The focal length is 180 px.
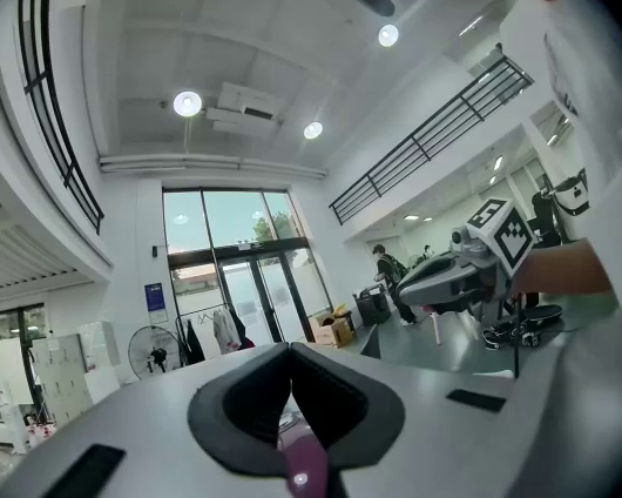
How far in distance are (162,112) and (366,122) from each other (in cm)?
525.4

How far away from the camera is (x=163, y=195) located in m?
3.21

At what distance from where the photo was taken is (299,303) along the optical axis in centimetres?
418.6

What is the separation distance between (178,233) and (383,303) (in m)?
4.96

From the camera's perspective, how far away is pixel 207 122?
333.4cm

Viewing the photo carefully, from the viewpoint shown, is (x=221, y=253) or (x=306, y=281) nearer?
(x=221, y=253)

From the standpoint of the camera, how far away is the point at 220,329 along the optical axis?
2.55 meters

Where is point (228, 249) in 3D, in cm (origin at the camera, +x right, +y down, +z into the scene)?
(-181.5, 0.4, 363.1)

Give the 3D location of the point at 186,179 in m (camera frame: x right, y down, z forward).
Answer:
(-2.898, -1.702, 3.433)

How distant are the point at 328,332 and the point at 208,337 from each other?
239.5 centimetres

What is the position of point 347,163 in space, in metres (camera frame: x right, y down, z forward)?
(1.181, -2.637, 5.242)

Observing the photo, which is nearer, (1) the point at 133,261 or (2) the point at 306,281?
(1) the point at 133,261

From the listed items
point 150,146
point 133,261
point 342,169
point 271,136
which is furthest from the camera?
point 342,169

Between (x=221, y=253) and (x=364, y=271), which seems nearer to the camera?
(x=221, y=253)

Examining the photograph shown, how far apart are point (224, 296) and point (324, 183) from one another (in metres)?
4.87

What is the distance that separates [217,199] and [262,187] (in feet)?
4.71

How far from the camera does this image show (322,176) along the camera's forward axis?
19.730 feet

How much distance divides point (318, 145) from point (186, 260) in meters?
5.04

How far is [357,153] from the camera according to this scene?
4949mm

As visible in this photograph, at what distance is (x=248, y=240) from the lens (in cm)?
410.8

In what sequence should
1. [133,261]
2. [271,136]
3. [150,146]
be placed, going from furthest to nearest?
[271,136]
[150,146]
[133,261]

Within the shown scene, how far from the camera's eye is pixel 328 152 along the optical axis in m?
5.67

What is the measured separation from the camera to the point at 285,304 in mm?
3982
